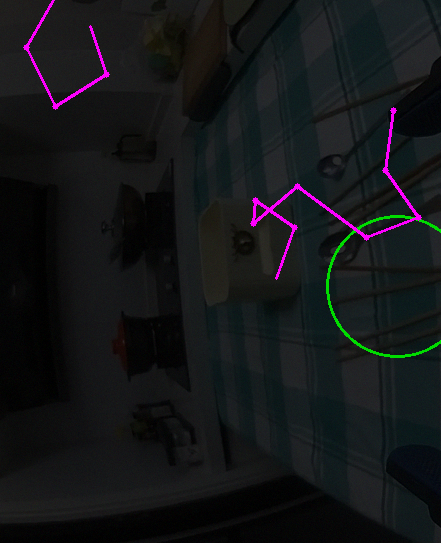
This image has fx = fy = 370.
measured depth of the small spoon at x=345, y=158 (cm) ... 45.3
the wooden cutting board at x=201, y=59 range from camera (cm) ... 80.6
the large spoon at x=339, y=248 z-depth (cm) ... 44.8
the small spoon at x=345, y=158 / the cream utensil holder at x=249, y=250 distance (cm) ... 19.5
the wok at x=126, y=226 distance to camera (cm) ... 118.3
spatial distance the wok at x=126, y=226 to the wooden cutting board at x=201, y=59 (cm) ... 58.4
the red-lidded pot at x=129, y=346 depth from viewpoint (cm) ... 118.9
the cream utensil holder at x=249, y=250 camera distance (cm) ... 55.1
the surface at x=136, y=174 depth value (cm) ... 162.1
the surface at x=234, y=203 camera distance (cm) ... 56.1
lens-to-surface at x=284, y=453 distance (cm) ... 64.5
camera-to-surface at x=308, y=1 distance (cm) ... 49.6
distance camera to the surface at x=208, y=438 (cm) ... 99.0
